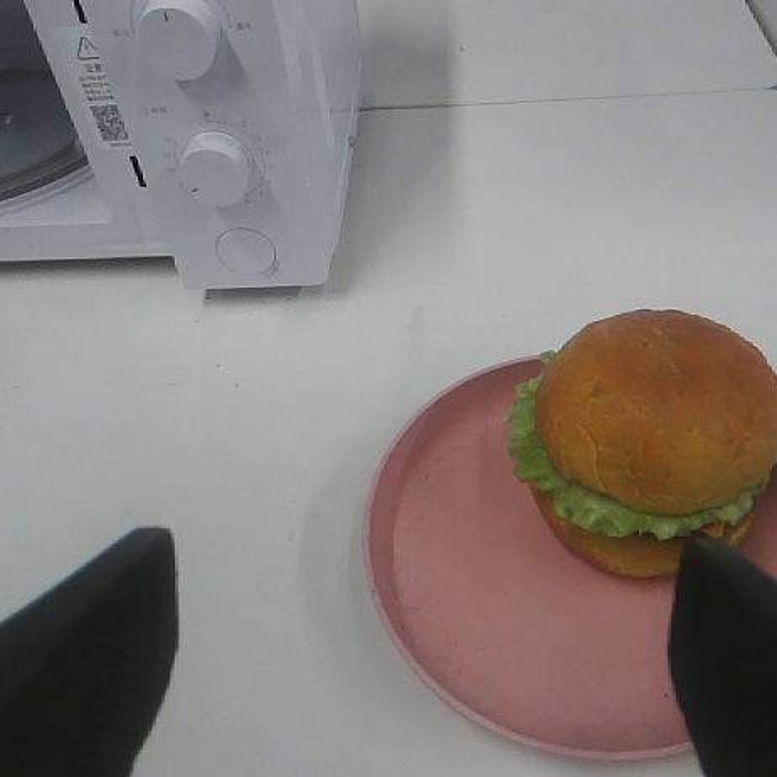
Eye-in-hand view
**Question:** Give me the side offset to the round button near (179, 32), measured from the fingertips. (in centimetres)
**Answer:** It comes to 10.9 centimetres to the left.

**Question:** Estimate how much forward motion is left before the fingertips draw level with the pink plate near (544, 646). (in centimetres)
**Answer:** About 19.7 centimetres along the axis.

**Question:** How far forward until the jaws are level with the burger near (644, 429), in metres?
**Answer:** About 0.202 metres along the axis.

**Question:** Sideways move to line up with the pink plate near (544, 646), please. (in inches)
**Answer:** Best guess: 2.1 inches to the right.

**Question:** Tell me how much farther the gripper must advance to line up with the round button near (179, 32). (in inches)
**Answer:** Close to 12.6 inches.

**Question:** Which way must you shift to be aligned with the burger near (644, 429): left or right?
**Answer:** I'm going with right.

